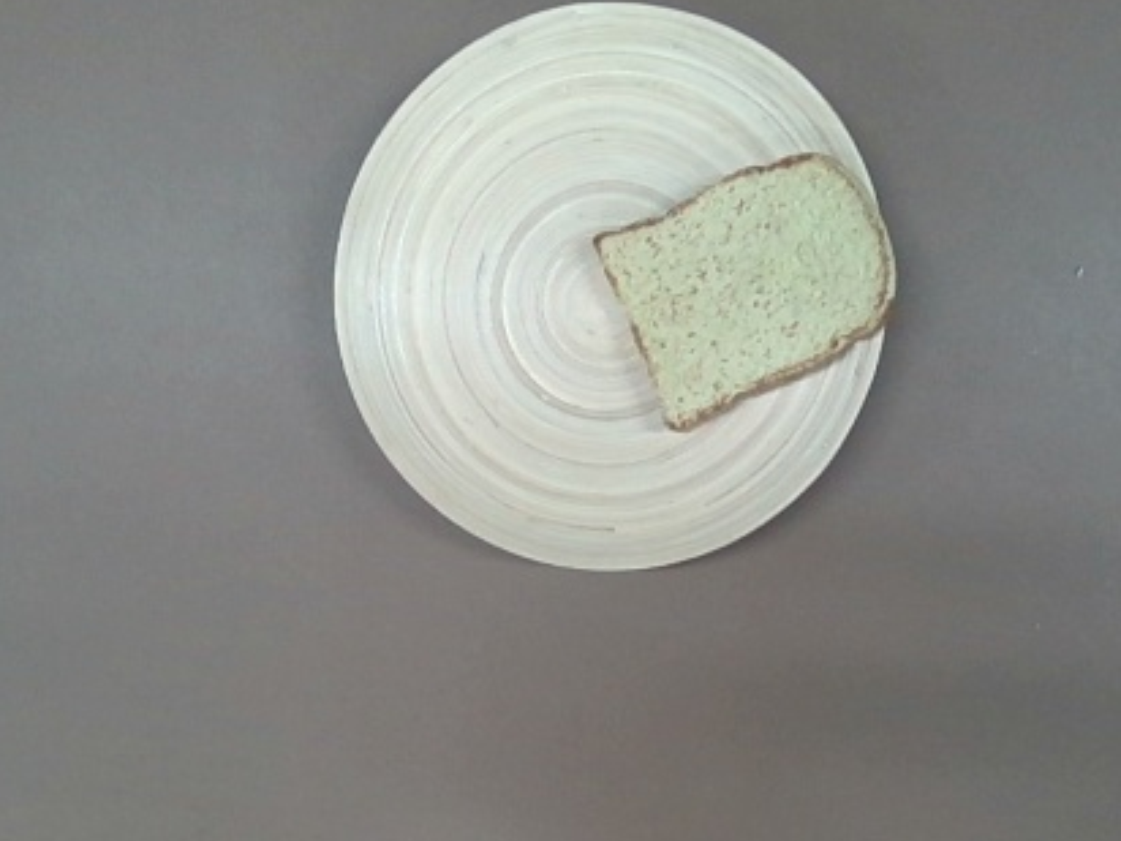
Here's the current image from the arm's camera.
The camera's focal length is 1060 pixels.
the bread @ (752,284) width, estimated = 6 in
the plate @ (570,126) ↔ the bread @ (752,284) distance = 5 in
